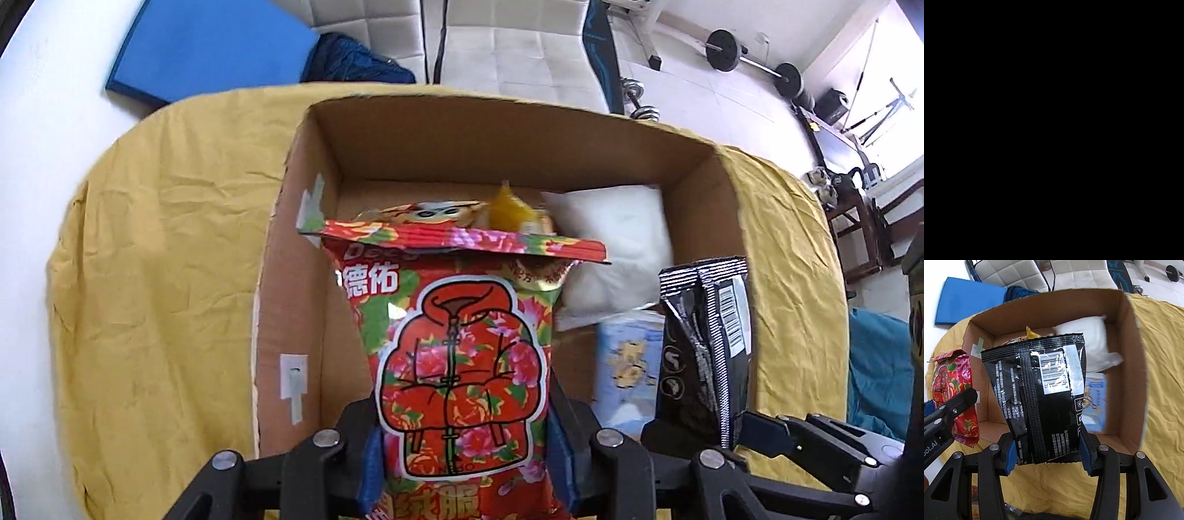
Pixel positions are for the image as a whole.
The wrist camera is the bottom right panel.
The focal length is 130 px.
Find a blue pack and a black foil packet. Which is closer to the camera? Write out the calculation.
Blue pack: pixel (1095, 399), depth ≈ 22.1 cm
Black foil packet: pixel (1043, 398), depth ≈ 9.0 cm
Compare the depths: 9.0 < 22.1
Answer: black foil packet
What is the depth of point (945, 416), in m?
0.08
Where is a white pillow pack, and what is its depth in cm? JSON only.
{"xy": [1089, 340], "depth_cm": 21.0}
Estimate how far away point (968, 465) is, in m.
0.06
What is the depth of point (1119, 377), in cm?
22.4
